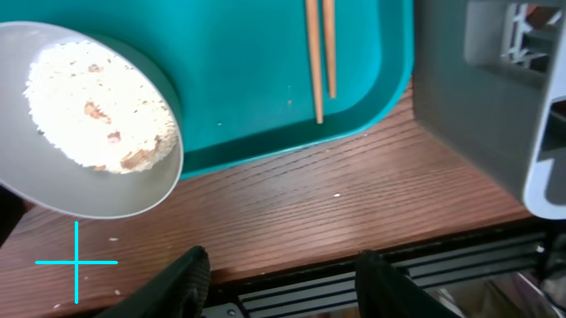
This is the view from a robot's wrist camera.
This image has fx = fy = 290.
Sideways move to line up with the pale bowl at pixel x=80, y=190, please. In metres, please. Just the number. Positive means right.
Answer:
-0.141
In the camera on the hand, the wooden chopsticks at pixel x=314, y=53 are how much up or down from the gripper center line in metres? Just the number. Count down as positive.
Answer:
-0.053
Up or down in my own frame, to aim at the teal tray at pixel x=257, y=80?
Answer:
up
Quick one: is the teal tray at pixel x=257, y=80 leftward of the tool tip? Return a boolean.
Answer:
True
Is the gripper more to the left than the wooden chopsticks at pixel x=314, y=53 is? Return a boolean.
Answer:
True
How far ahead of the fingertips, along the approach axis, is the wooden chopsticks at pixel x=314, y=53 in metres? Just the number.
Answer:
0.121
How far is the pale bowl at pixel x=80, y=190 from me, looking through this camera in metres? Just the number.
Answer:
0.197
